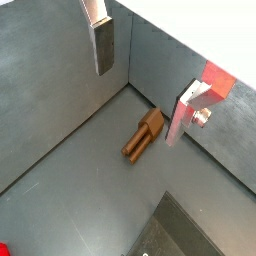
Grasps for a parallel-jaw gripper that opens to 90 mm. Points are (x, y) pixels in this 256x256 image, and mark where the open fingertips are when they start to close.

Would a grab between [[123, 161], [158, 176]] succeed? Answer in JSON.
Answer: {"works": false, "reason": "slips"}

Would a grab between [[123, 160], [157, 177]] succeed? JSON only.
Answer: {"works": false, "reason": "slips"}

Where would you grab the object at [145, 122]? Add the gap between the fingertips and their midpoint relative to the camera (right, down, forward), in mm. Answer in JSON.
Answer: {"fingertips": [[137, 123], [153, 145]], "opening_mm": 53, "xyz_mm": [43, 8, 334]}

